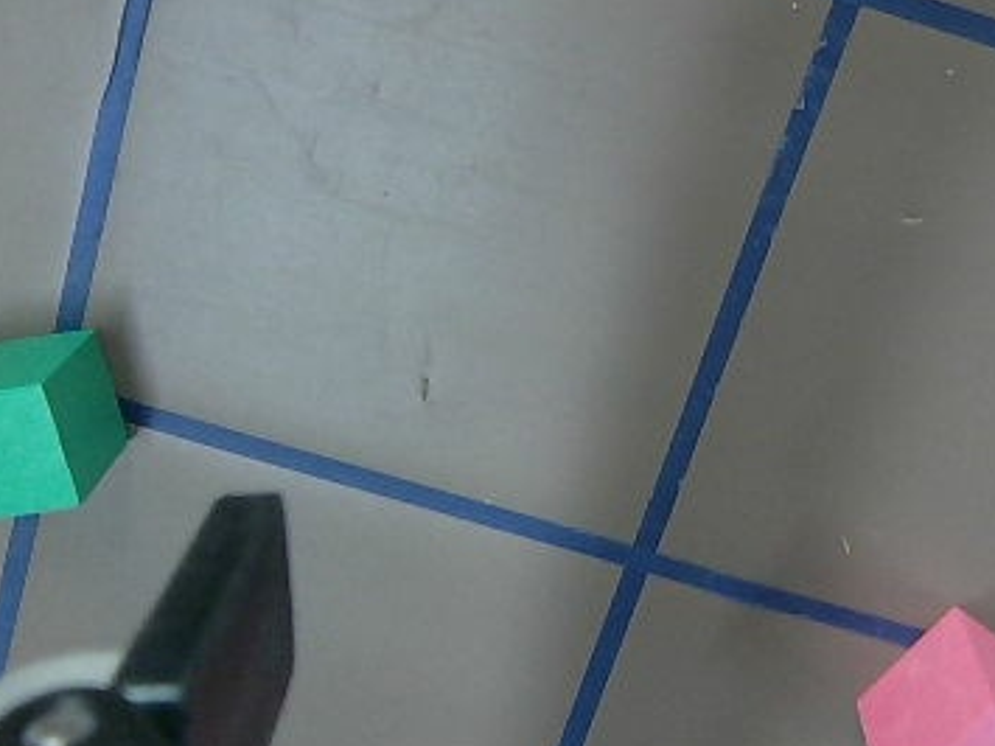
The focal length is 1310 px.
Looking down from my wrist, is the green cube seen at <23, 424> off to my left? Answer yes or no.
yes
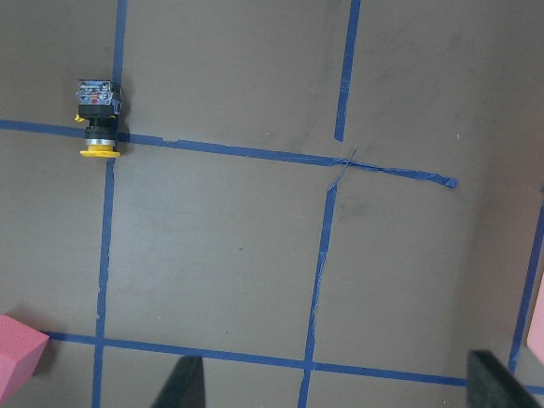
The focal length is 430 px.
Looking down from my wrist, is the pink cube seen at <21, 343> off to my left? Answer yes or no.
yes
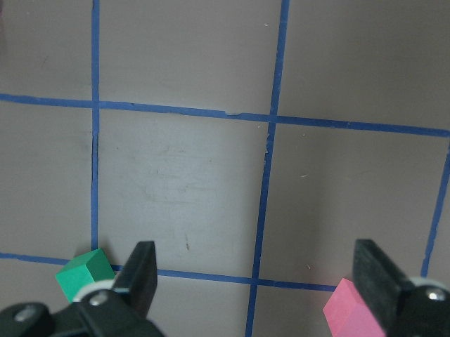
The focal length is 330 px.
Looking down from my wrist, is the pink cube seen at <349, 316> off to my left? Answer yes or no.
no
